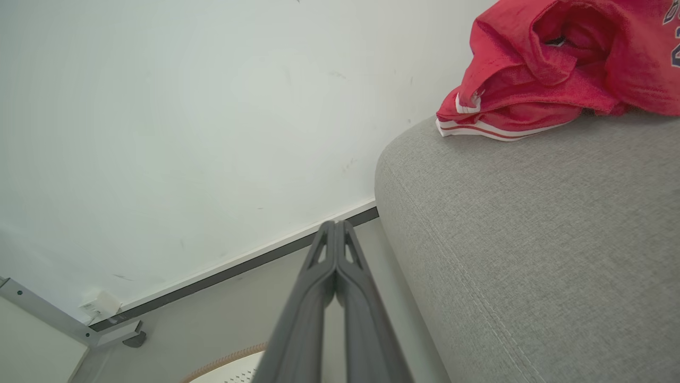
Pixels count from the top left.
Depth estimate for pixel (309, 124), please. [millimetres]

About 652 millimetres.

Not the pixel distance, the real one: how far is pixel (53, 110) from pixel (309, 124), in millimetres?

About 601 millimetres, straight-line.

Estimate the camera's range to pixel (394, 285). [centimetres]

Maybe 63 centimetres.

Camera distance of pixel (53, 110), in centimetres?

Close to 57 centimetres.

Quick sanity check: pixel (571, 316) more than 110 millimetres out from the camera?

Yep.

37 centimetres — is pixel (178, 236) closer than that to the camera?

Nope.

